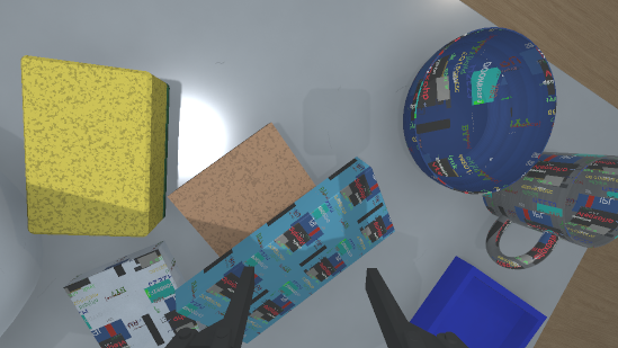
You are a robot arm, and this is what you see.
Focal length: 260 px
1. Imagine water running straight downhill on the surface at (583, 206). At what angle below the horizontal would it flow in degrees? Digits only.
90
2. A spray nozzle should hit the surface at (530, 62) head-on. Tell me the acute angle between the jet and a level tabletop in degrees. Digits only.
8
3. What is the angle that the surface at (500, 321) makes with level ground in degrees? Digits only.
0
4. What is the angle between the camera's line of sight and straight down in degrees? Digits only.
16
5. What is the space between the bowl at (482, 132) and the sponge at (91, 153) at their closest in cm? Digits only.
17.4
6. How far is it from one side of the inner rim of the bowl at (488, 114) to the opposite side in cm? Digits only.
12.1
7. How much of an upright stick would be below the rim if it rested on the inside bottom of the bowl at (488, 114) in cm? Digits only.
3.8
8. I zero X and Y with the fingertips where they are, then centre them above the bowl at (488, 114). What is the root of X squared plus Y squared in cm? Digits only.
17.5
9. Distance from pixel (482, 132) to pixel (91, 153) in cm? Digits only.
30.8
